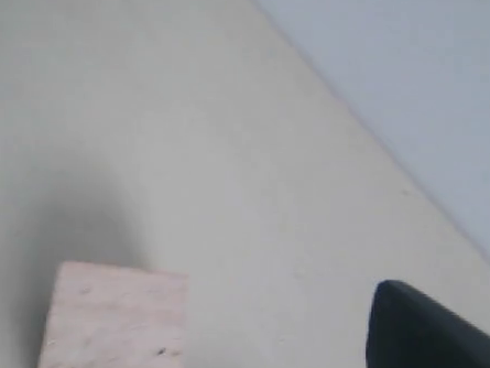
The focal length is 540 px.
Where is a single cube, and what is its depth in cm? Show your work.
Position in the image: (111, 359)
Endpoints: (43, 342), (182, 357)
Apparent size = √((182 − 43)² + (357 − 342)²) = 140 px
Physical size ≈ 5.9 cm
Depth = focal length × physical size / apparent size = 540 × 5.9 / 140 = 22.8 cm
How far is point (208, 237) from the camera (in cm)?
33.8
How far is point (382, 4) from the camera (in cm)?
37.0
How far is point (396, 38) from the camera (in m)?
0.37
